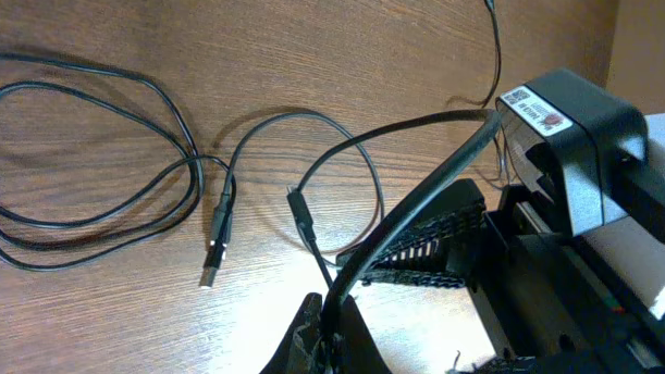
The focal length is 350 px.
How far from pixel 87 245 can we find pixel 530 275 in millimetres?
246

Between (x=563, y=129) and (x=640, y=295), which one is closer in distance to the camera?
(x=563, y=129)

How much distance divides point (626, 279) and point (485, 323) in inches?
2.91

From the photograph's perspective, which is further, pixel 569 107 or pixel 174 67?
pixel 174 67

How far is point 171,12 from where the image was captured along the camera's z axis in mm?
229

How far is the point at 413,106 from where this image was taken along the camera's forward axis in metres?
0.386

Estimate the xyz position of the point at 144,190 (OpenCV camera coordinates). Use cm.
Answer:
(-12.4, 0.3, 23.4)

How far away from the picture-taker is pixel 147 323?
247 millimetres

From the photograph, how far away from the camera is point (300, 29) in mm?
289

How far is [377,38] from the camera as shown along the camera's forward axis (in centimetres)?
34.1

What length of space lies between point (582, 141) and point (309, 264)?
26.1 cm

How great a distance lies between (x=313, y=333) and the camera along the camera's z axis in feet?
0.232

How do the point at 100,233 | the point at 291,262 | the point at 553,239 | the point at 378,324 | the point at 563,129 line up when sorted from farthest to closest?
the point at 378,324, the point at 291,262, the point at 100,233, the point at 553,239, the point at 563,129

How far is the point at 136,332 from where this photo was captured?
243 millimetres

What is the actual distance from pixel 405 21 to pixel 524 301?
303 mm

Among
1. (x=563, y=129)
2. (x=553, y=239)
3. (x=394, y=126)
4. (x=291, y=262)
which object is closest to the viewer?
(x=563, y=129)

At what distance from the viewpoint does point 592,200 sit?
0.362 ft

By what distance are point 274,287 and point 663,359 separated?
0.835ft

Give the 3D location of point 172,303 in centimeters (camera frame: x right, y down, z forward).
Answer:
(-11.6, 8.5, 25.6)

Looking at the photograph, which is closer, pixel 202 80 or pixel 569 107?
pixel 569 107

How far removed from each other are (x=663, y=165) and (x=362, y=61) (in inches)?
10.67

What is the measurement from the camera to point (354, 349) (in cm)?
6.5

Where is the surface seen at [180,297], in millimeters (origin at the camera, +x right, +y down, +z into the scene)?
(-111, 81, 258)
